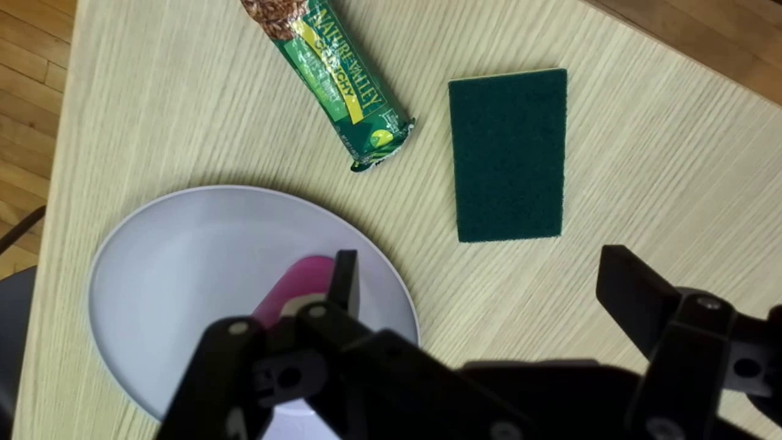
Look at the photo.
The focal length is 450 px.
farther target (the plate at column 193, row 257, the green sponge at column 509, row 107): the plate
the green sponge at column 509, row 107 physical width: 3 inches
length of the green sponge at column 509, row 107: 4 inches
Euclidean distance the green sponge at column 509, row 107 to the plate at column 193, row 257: 10 inches
